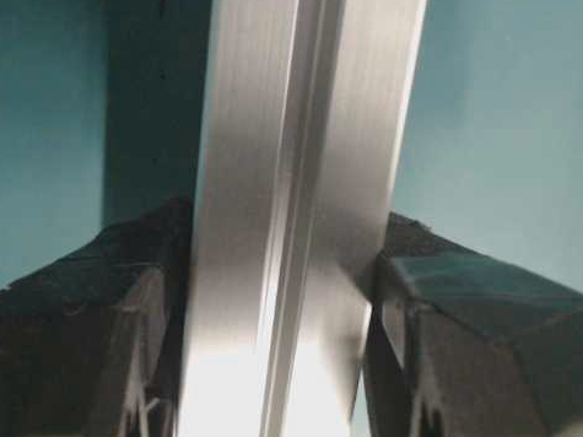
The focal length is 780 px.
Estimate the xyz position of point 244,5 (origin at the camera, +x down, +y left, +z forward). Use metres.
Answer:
(-0.031, 0.007, 0.112)

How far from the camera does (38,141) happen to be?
169mm

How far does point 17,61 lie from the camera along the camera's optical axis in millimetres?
162

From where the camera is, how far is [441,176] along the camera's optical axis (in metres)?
0.176

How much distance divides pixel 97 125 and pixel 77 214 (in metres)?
0.022

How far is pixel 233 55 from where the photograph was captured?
11.4 cm

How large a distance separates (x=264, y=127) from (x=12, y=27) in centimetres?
7.2

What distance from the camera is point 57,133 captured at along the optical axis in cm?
16.8

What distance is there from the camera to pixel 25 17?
158mm

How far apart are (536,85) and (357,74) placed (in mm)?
68

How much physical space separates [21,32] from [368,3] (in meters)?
0.082

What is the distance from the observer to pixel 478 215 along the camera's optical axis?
180 millimetres

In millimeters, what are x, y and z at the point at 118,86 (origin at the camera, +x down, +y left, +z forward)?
(-28, 37, 165)

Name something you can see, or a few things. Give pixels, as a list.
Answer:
- rail (302, 162)

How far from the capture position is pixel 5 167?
17.1cm
